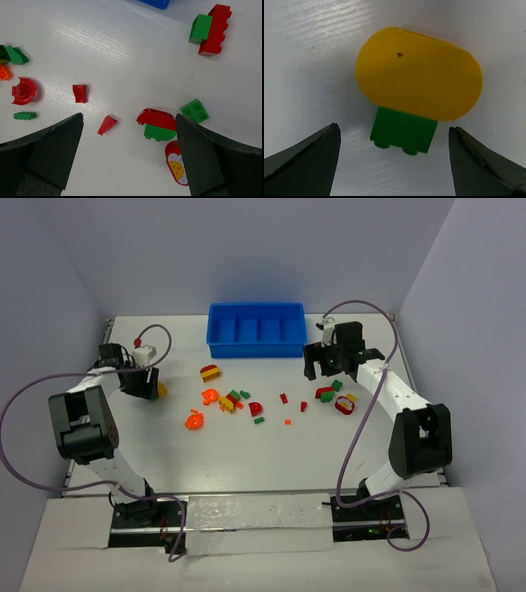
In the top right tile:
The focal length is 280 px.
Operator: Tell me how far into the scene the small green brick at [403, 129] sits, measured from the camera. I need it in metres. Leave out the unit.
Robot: 0.148
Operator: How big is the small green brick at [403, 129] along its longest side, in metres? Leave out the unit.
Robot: 0.033
